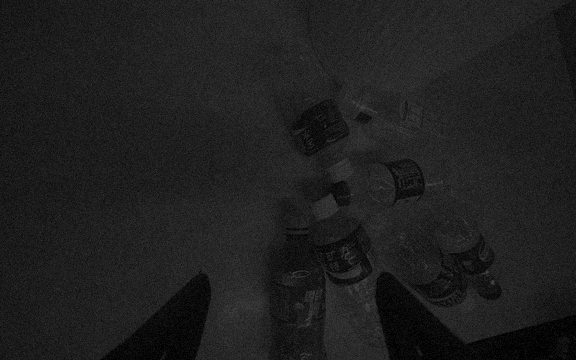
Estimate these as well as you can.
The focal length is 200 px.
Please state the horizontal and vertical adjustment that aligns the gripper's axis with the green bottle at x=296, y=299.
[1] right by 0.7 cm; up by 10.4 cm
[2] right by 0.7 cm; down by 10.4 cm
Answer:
2
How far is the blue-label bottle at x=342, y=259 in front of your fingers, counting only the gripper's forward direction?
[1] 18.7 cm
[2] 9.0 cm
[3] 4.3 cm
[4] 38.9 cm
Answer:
2
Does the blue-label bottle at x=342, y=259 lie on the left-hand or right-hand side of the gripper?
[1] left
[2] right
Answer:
2
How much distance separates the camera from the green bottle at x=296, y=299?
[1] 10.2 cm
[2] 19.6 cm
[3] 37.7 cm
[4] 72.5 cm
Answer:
2
